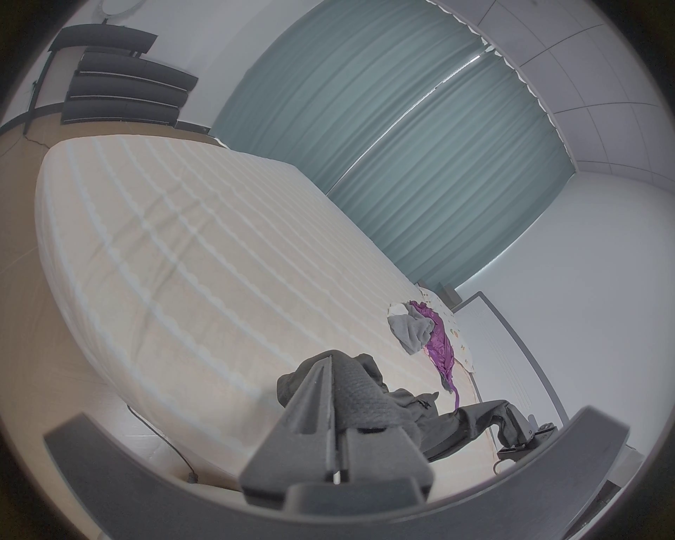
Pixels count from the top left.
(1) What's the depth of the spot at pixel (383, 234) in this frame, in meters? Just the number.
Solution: 1.74
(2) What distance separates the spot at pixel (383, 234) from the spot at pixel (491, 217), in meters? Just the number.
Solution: 1.15
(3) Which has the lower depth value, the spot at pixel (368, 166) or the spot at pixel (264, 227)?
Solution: spot at pixel (264, 227)
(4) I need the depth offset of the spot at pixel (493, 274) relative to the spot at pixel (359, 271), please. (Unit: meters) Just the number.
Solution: 0.70
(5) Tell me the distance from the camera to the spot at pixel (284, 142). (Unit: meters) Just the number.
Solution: 1.52
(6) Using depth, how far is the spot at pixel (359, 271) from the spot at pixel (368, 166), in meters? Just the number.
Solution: 1.20
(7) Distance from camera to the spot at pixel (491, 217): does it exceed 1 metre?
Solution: yes
